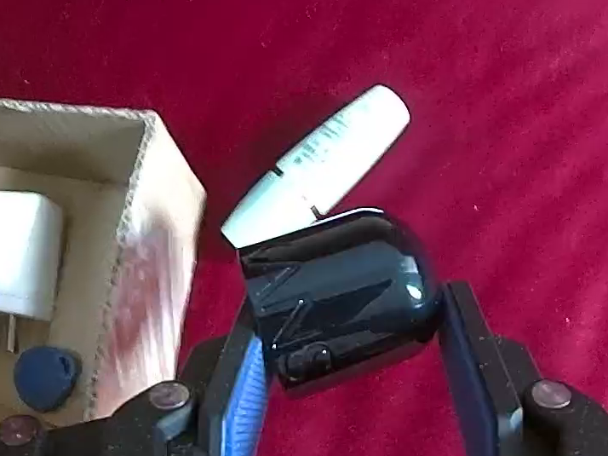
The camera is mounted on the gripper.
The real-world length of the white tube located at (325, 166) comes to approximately 87 mm.
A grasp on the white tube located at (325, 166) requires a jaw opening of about 27 mm.
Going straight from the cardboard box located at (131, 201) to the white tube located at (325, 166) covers 81 mm.
